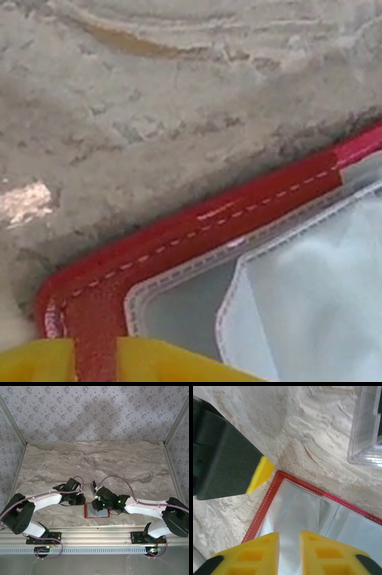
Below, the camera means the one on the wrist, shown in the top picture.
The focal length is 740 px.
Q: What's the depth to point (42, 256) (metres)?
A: 0.110 metres
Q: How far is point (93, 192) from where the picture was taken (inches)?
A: 4.4 inches
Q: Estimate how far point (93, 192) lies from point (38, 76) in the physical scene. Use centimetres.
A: 2.1 centimetres
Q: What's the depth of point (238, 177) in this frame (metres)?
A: 0.127 metres
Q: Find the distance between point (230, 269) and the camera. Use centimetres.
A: 12.5 centimetres
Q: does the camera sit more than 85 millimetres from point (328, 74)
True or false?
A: true
